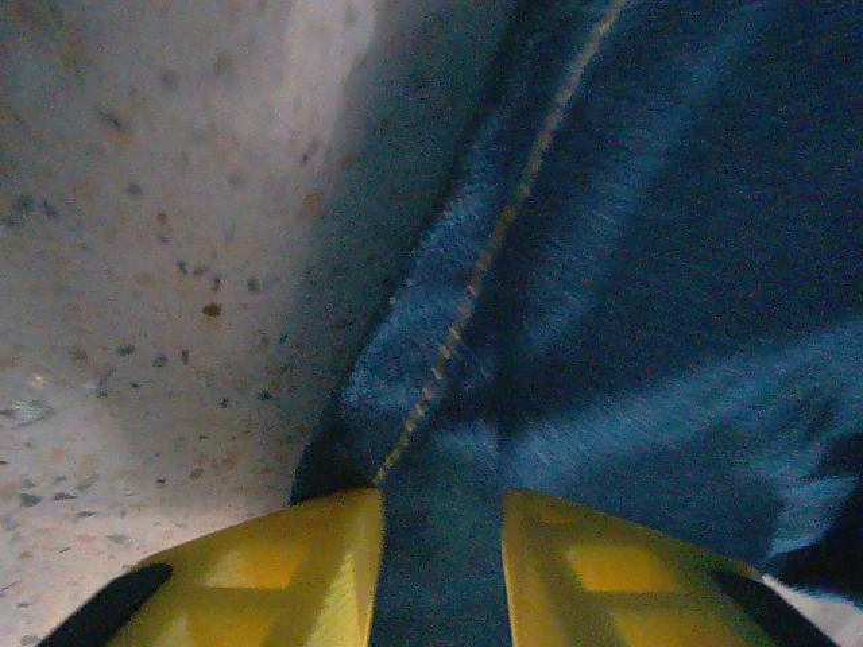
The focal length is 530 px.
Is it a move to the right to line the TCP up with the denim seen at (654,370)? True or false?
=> true
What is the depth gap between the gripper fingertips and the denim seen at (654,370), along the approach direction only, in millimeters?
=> 25 millimeters
